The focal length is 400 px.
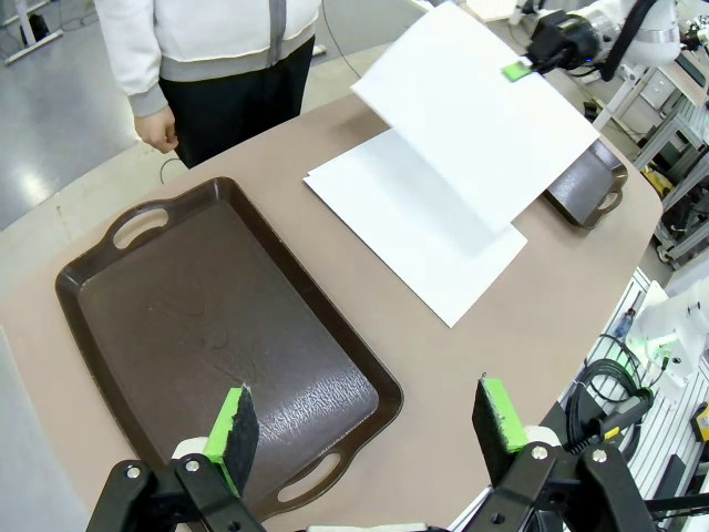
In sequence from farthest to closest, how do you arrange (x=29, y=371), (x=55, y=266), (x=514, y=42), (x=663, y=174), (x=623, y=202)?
(x=514, y=42), (x=663, y=174), (x=623, y=202), (x=55, y=266), (x=29, y=371)

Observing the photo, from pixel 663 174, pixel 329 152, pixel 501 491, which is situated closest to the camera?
pixel 501 491

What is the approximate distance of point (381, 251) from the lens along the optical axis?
1.800ft

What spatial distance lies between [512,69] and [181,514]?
22.50 inches

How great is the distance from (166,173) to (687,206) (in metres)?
2.907

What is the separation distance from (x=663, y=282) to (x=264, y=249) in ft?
7.522

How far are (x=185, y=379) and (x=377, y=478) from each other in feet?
0.812

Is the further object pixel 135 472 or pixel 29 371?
pixel 29 371

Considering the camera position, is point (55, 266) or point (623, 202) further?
point (623, 202)

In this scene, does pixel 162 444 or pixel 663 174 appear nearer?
pixel 162 444

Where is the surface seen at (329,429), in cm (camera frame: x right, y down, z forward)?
(-2.8, 17.9, 43.0)

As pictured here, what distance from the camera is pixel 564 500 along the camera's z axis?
88 mm

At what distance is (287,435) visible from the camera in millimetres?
419

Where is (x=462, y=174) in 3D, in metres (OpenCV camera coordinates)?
(0.148, -0.133, 0.524)

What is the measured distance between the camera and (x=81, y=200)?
1.421 m

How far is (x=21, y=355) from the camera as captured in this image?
0.387 meters

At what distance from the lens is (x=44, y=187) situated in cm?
141.0

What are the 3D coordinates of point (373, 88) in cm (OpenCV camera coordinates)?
(2.9, -27.1, 55.0)

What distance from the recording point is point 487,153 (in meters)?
0.503

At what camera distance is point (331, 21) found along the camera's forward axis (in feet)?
7.316

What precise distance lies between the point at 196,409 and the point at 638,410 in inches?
30.22

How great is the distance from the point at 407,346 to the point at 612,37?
56.8 cm

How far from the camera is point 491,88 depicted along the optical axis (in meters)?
0.482
